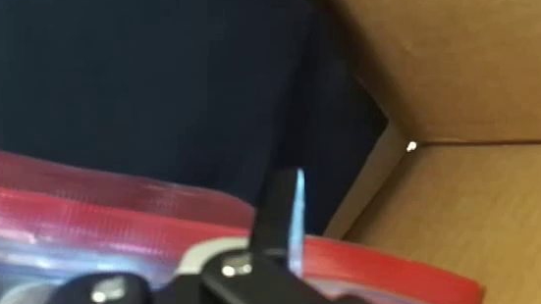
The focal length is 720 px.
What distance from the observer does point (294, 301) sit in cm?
10.6

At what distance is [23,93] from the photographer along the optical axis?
213 mm

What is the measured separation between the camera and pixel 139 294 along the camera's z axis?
0.362 feet

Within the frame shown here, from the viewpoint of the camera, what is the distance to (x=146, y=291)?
0.366ft

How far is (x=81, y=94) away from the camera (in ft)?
0.730

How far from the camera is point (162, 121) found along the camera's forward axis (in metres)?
0.239

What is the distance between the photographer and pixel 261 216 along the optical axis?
136 mm
